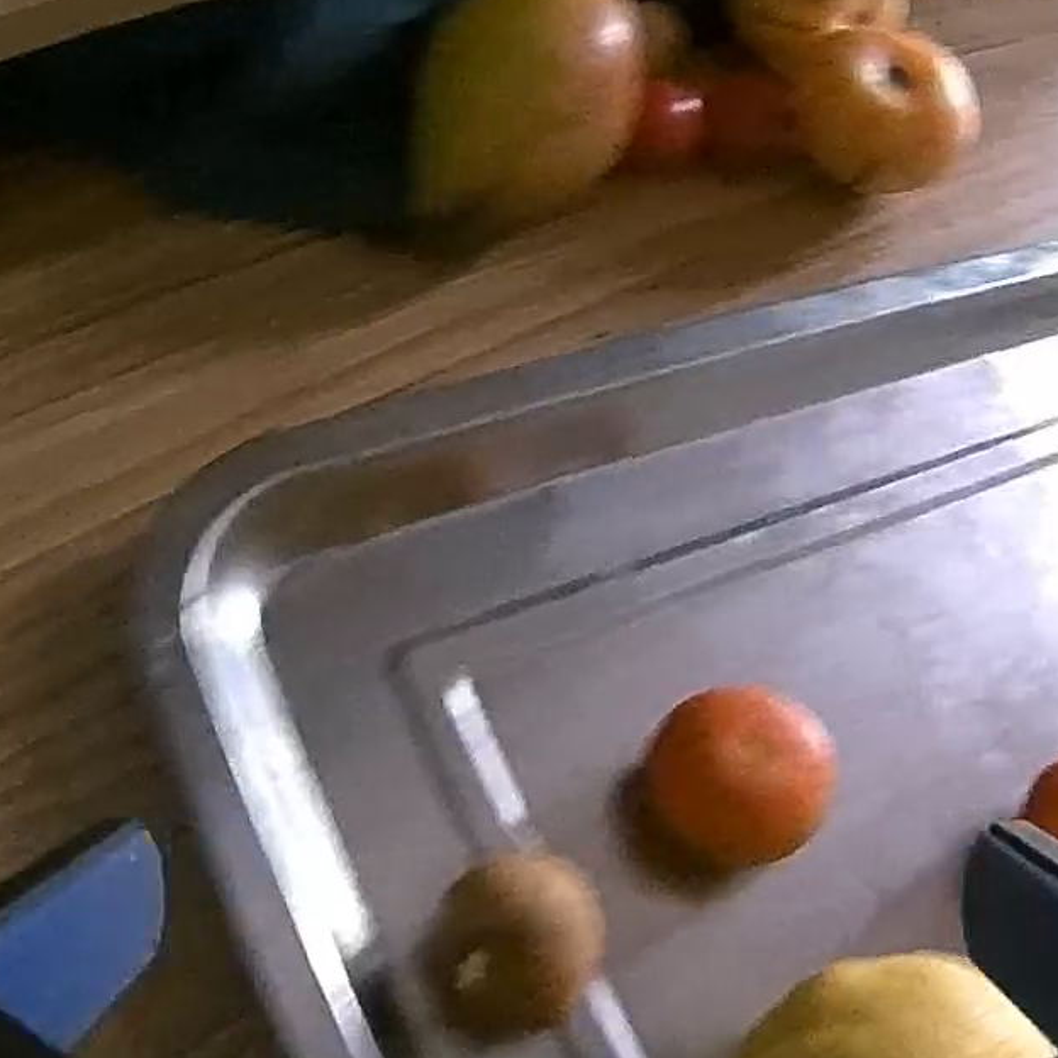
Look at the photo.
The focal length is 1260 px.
How far away does the small round brown fruit at (517, 940) sit from the point where this was shot? Use mm. No need to be exact.
188 millimetres.
Would you mind estimating how wide the small round brown fruit at (517, 940) is? Use mm. No need to be exact.
28 millimetres.
the depth at the lemon? Use mm. No need to be exact.
161 millimetres.
